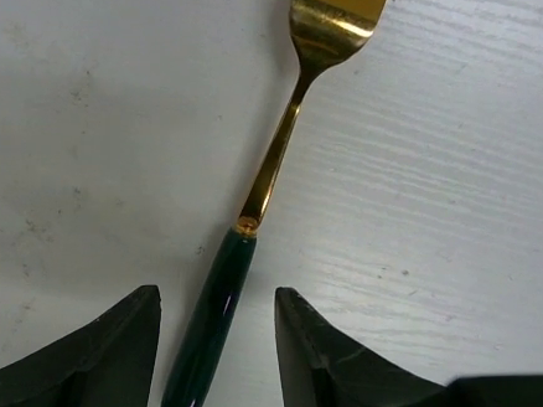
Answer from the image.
Camera-to-surface at column 373, row 324 range? Report lengths in cm. Format: JSON
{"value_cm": 17.4}
depth from camera for the surface at column 450, row 91
Report lengths in cm. Format: JSON
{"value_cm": 15.4}
So how far is the surface at column 153, row 92 from the surface at column 427, row 207? Report lengths in cm. Format: JSON
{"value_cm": 9.5}
What depth would a depth sensor at the camera report for the surface at column 331, row 60? Report lengths in cm. Format: JSON
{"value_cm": 13.9}
Relative to the surface at column 153, row 92, how far back does the surface at column 469, row 374 sit? Report lengths in cm. Format: JSON
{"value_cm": 3.4}
